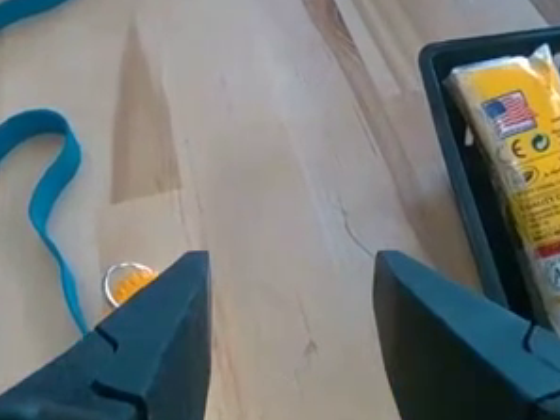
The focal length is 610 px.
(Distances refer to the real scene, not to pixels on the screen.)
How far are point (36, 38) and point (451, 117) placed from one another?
231 mm

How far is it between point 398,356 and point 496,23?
24.0 centimetres

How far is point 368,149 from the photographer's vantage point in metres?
0.259

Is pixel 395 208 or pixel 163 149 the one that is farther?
pixel 163 149

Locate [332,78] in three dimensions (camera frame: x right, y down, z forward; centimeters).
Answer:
(2.4, -6.2, 28.3)

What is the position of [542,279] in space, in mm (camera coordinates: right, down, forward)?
(80, 21, 193)

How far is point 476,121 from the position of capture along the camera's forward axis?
0.650 feet

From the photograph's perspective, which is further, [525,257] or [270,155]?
[270,155]

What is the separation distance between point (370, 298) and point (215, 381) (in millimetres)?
62

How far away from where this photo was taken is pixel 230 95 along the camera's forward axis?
284mm

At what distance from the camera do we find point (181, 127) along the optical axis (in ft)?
0.905

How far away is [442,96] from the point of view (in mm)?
202

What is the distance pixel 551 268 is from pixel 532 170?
30 millimetres

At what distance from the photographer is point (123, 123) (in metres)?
0.281

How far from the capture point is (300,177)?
0.255 m

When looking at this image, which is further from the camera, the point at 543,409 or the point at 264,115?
the point at 264,115

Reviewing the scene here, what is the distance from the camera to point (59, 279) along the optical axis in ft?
0.788
